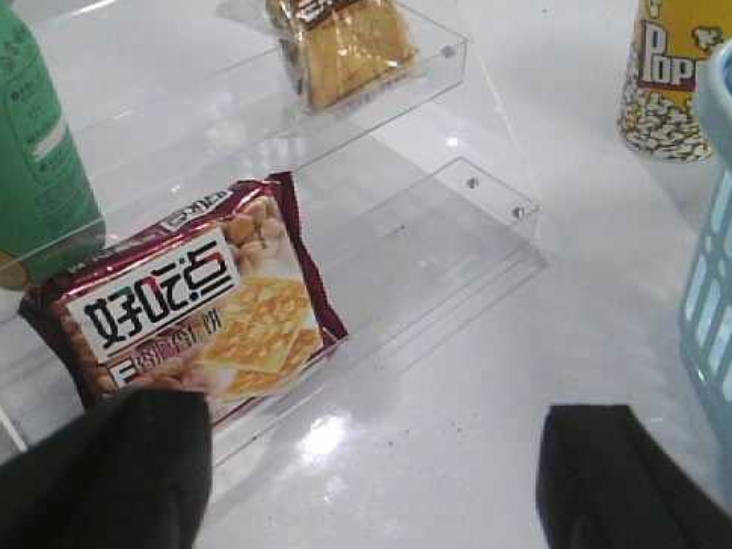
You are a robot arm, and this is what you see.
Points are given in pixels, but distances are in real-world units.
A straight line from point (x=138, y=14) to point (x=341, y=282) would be 0.452 m long.
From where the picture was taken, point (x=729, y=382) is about 0.397 m away.
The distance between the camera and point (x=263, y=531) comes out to 0.389 m.
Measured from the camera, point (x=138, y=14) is 0.789 m away.
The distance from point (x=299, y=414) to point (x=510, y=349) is 0.139 m.
